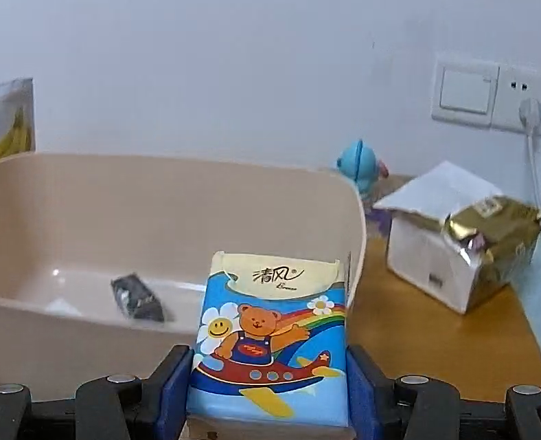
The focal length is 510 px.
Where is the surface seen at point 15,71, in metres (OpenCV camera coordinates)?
(-0.399, -0.236, 0.715)

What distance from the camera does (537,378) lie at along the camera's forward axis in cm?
34.5

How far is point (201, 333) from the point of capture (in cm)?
13.9

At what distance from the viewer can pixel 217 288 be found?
0.151m

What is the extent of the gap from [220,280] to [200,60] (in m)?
0.585

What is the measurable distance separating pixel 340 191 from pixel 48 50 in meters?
0.559

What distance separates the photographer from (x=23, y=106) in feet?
1.827

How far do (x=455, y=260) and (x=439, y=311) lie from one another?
48mm

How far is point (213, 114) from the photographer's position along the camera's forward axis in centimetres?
71.3

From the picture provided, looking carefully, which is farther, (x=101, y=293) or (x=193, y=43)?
(x=193, y=43)

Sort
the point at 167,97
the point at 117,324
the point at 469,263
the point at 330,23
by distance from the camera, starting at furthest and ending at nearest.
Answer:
the point at 167,97
the point at 330,23
the point at 469,263
the point at 117,324

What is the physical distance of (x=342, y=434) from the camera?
0.121m

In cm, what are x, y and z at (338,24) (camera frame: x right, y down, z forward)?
(8.9, -25.8, 64.0)

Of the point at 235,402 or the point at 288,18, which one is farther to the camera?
the point at 288,18

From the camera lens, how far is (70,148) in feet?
2.489

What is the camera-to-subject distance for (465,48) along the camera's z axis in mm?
630

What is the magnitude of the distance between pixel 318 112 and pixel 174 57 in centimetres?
21.5

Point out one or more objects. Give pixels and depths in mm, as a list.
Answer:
- wall socket [494, 93]: 645 mm
- bear-printed tissue pack [271, 341]: 137 mm
